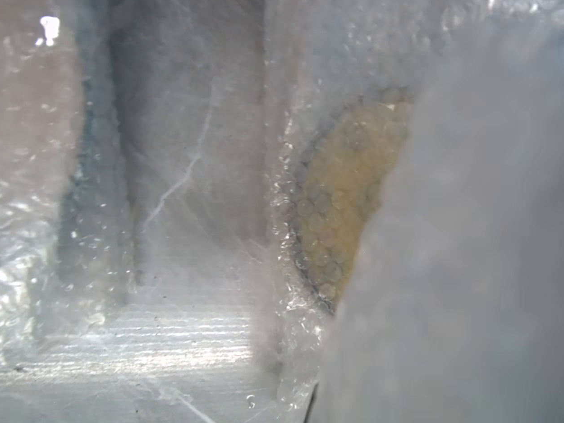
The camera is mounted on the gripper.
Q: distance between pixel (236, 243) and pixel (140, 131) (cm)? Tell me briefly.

7.6 centimetres or so.

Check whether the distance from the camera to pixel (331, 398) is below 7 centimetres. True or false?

False.

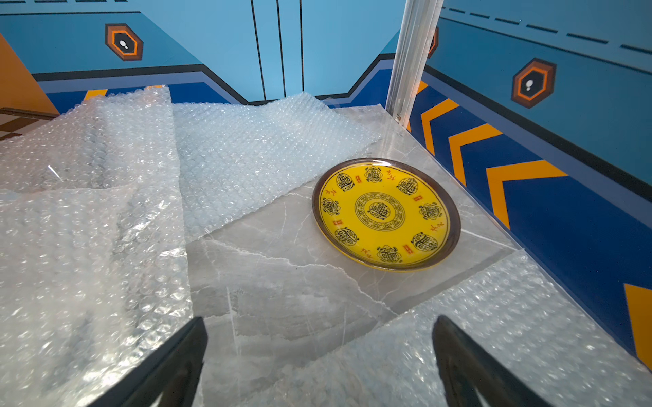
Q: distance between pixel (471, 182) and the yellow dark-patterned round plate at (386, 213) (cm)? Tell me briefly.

18.5 centimetres or so.

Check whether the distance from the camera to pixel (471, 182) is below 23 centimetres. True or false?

False.

